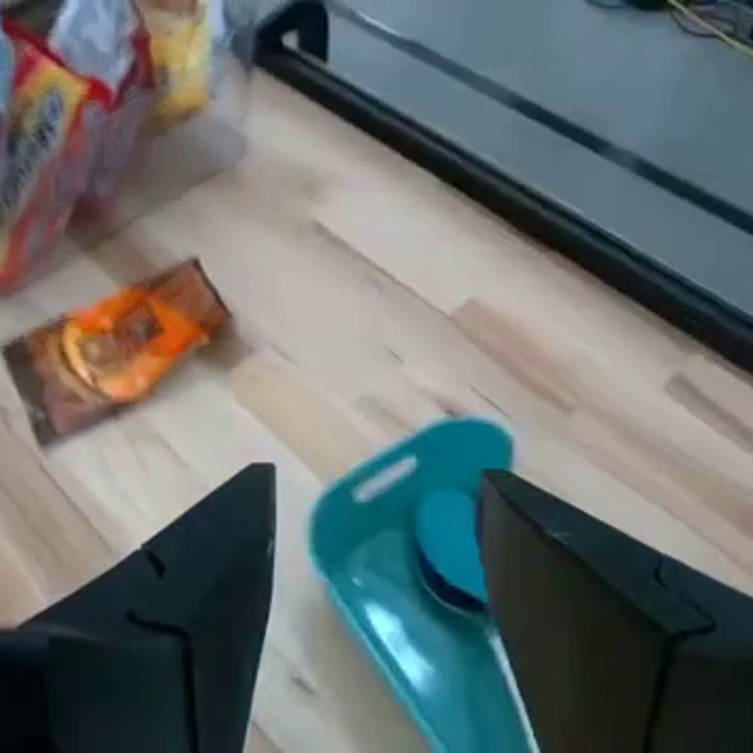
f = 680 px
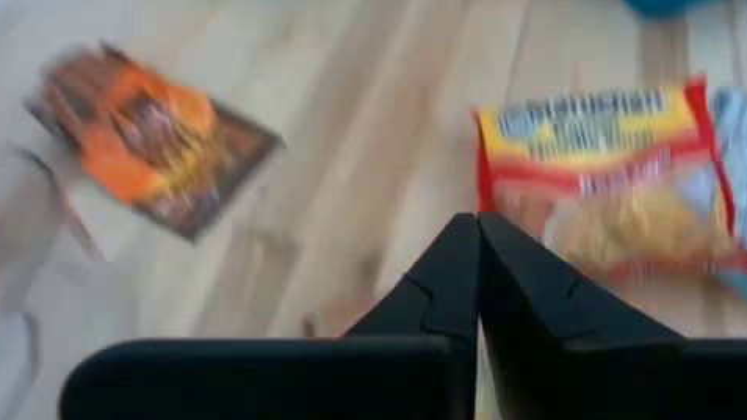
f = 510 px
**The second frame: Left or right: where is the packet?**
right

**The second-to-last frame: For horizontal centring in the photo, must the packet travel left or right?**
right

